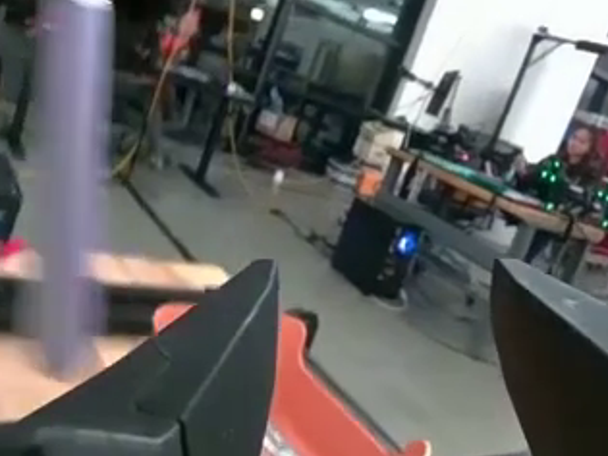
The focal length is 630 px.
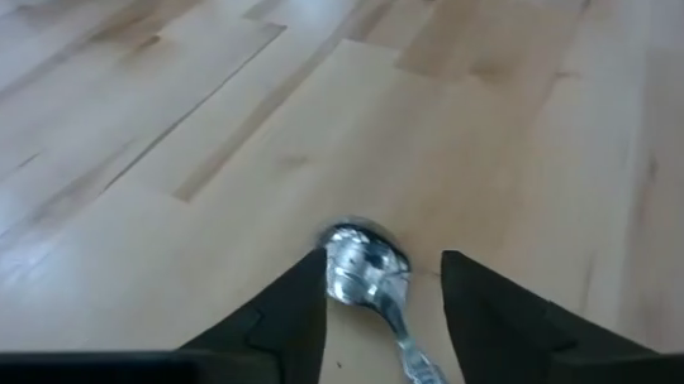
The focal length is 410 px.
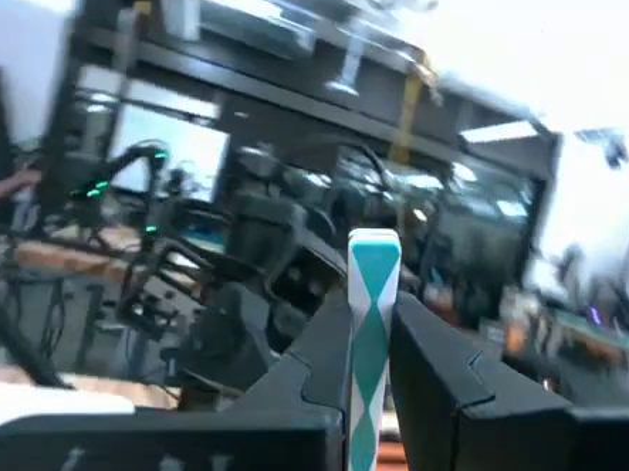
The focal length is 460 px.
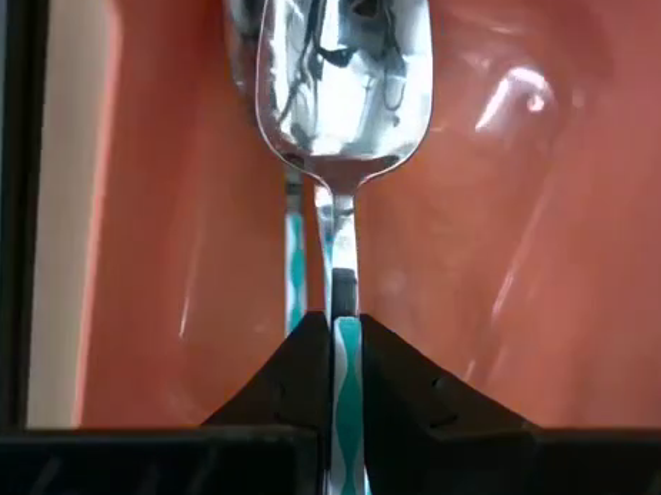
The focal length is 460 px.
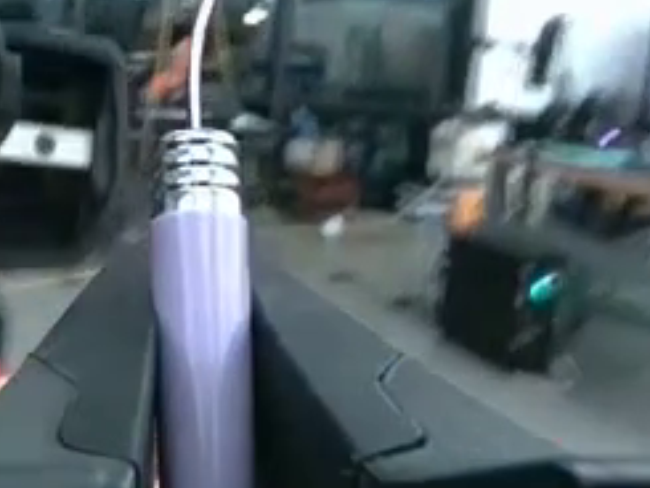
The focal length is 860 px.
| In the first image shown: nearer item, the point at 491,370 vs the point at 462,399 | the point at 462,399 |
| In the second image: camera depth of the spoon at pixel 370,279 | 15 centimeters |
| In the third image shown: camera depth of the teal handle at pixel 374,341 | 10 centimeters |
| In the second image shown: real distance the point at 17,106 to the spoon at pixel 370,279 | 25 centimeters |
